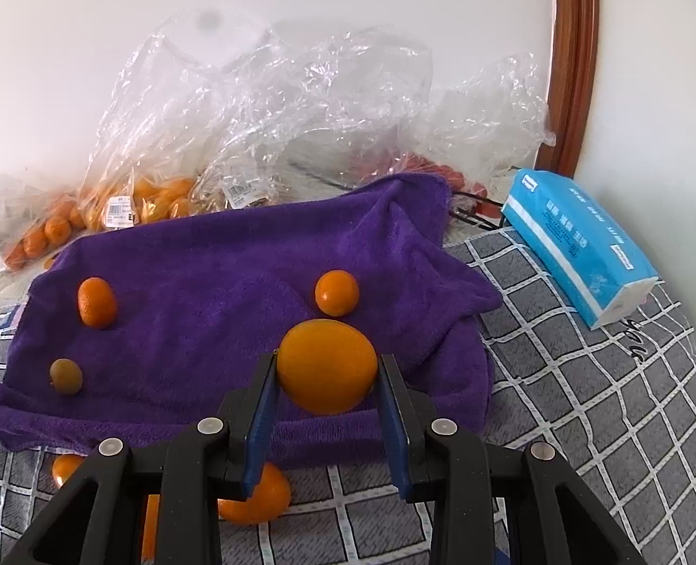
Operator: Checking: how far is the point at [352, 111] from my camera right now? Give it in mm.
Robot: 265 mm.
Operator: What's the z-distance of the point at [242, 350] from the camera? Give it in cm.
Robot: 21.4 cm.
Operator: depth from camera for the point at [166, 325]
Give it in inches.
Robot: 8.9 in.
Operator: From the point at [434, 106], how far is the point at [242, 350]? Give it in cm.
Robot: 36.7 cm.
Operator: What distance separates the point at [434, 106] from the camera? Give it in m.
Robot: 0.379 m.
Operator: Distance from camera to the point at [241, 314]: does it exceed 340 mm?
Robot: No.
